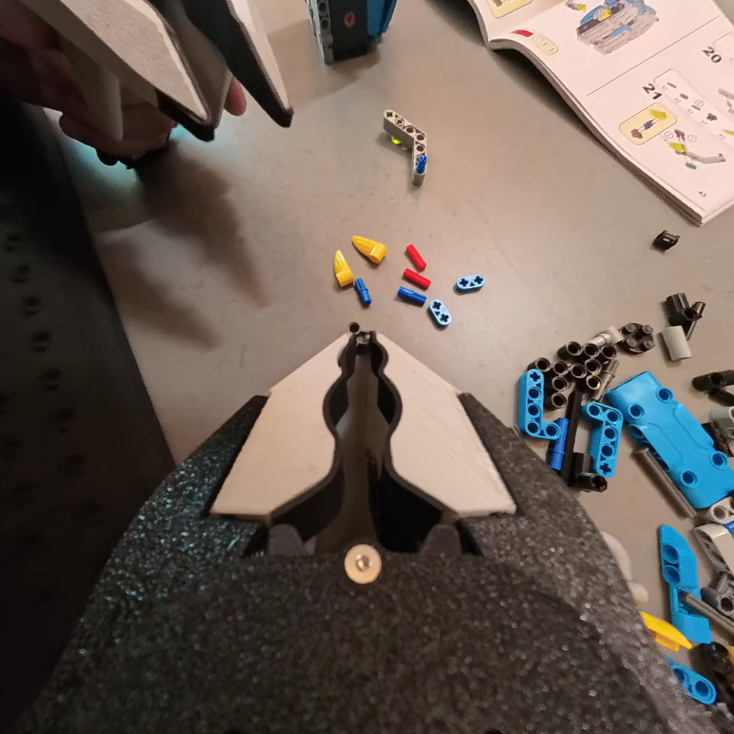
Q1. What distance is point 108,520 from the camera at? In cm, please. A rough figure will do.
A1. Maybe 12 cm.

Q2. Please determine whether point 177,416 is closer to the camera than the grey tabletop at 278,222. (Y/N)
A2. Y

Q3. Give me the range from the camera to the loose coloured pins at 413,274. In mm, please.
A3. Looks like 168 mm.

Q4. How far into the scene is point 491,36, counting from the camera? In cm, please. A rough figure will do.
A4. 22 cm from the camera.

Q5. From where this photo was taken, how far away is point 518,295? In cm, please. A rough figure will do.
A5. Somewhere near 17 cm.

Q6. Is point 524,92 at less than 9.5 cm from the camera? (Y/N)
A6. N

